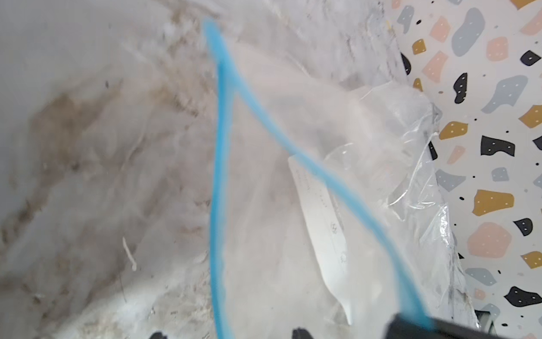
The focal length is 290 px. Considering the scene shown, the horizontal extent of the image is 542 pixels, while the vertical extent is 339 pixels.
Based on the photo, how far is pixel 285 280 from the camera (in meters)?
0.223

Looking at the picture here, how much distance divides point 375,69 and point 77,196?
396 millimetres

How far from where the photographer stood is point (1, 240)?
10.8 cm

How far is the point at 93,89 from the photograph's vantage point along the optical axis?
0.149 metres

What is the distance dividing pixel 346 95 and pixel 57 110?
292 millimetres

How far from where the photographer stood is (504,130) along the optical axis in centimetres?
50.7

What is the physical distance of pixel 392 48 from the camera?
484 mm

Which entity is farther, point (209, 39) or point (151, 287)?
point (209, 39)

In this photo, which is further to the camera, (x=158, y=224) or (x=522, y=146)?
(x=522, y=146)

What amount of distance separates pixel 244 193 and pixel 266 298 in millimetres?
71

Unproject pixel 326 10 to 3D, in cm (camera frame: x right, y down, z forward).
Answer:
(6.1, -17.2, 36.0)

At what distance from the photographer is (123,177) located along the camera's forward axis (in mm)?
151

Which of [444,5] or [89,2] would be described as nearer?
[89,2]

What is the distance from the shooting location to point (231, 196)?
202 mm

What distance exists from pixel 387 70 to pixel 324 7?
0.149 metres

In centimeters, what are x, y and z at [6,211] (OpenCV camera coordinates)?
(-11.7, 1.7, 11.2)

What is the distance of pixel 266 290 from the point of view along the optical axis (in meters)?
0.207

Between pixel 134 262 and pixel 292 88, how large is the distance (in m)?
0.200

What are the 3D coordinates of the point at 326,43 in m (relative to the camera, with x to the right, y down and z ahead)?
(0.058, -0.130, 0.344)

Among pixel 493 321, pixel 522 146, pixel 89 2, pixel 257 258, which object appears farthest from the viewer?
pixel 493 321

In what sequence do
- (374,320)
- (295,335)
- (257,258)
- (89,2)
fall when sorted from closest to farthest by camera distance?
(295,335)
(89,2)
(257,258)
(374,320)

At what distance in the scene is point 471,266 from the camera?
559mm

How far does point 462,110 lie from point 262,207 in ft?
1.501
